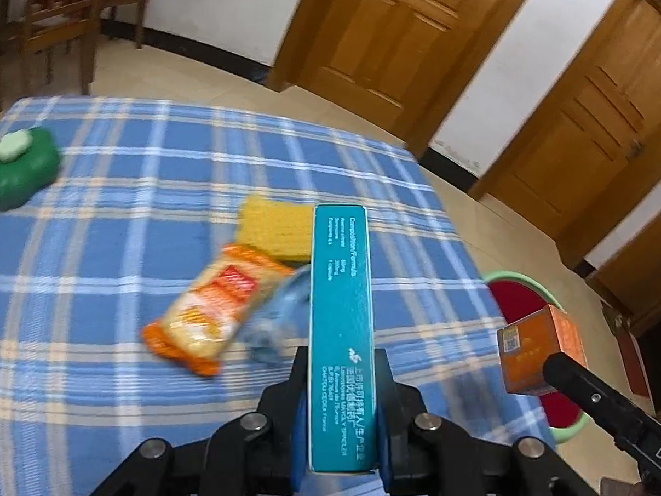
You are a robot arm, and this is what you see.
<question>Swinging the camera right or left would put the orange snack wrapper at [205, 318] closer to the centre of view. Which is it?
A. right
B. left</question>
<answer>B</answer>
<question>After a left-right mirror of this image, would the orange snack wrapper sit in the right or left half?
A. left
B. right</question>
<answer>B</answer>
